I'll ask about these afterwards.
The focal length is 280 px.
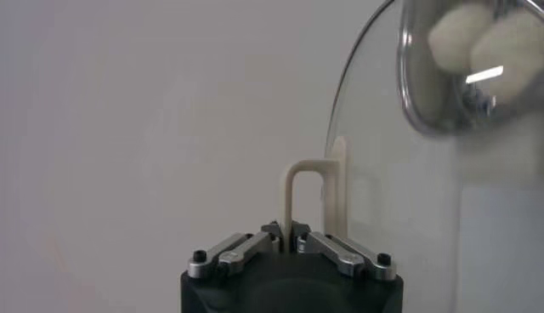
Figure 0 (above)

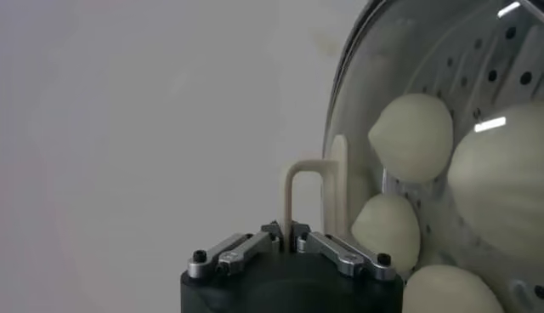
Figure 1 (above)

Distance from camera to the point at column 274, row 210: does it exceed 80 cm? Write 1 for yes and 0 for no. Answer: 0
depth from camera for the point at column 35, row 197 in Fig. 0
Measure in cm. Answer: approx. 64 cm
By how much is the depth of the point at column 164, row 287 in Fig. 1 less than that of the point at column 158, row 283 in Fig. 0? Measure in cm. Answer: 9 cm
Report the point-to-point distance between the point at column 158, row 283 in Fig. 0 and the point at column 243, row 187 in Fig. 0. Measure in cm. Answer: approx. 27 cm
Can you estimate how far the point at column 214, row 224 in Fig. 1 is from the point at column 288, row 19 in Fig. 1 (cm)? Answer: approx. 45 cm
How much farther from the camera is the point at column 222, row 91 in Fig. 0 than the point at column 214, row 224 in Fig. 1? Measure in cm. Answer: 9 cm
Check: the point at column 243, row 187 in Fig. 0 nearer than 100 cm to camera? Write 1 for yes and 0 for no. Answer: 1
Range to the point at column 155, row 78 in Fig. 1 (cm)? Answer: approx. 57 cm
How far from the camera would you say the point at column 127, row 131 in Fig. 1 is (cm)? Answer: approx. 55 cm
